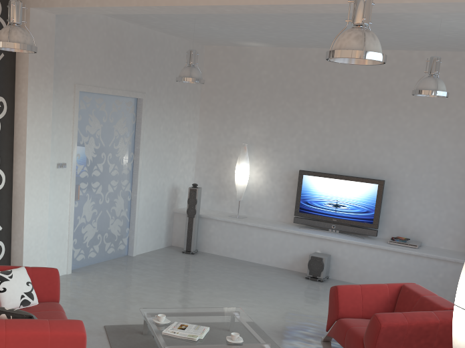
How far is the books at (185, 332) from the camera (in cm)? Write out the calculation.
Endpoints: (165, 328), (205, 335)
Physical size ≈ 37.7 cm
Size in the image = √((205 − 165)² + (335 − 328)²) = 41 px
Focal length ≈ 590 px
Depth = focal length × physical size ÷ size in the image = 590 × 37.7 ÷ 41 = 542.5 cm
